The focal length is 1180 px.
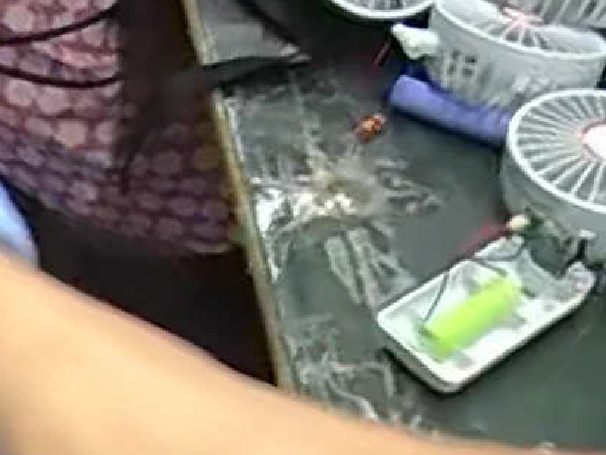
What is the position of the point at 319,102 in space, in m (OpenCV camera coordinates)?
(0.009, -0.065, 0.613)

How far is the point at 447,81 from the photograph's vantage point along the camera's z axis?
60.2 centimetres

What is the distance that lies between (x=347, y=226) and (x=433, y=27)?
4.50 inches

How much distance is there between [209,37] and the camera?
678 mm

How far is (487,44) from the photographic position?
0.56 m

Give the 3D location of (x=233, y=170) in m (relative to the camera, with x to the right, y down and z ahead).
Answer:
(-0.035, -0.029, 0.583)

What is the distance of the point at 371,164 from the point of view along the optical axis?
22.54 inches

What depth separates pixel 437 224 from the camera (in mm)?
553

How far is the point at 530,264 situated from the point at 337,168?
11.0 centimetres

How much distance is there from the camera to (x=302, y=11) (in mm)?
655

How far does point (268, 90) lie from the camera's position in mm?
623

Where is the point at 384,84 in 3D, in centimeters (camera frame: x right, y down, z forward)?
(4.3, -7.6, 62.4)

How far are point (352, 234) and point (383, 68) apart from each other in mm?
124

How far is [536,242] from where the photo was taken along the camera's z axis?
0.51 meters

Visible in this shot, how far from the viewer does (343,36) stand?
0.64 m

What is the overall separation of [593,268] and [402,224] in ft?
0.29
